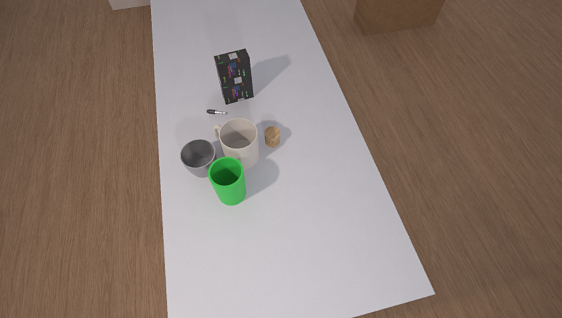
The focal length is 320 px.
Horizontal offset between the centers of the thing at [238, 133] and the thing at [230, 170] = 4.0 inches
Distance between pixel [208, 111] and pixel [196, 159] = 5.7 inches
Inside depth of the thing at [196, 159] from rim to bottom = 2.4 inches
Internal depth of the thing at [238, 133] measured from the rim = 3.3 inches
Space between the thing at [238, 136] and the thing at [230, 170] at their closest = 0.9 inches
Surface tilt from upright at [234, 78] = 0 deg
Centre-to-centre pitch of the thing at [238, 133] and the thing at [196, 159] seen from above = 3.8 inches
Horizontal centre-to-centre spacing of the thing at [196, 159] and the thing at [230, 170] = 3.8 inches
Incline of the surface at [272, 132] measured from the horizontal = 0 deg
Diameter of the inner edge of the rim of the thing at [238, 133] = 3.2 inches
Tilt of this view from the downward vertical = 31 deg
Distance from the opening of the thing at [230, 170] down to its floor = 3.6 inches
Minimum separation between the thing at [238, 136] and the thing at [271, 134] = 0.9 inches
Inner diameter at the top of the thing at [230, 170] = 2.5 inches
